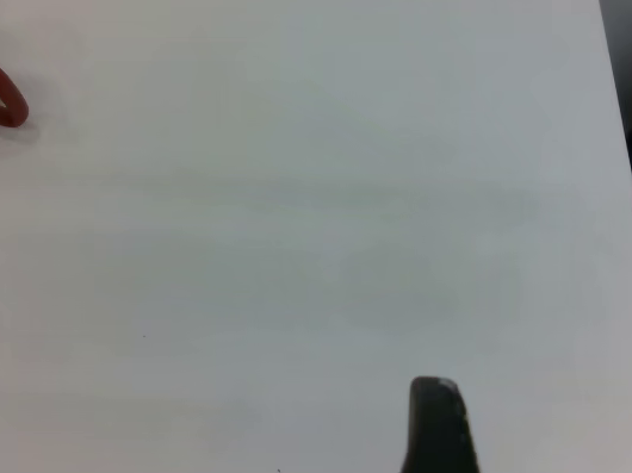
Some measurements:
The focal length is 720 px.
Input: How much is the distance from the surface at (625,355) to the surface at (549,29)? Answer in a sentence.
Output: In the real scene, the surface at (625,355) and the surface at (549,29) are separated by 29.6 cm, point to point.
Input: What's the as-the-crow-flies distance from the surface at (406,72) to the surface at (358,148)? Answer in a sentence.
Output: From the surface at (406,72) to the surface at (358,148) it is 8.9 cm.
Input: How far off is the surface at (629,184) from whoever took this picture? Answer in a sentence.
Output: The range from the camera to the surface at (629,184) is 55.9 cm.
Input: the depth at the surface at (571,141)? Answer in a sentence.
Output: The z-distance from the camera to the surface at (571,141) is 57.7 cm.
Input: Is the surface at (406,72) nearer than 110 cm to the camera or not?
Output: yes
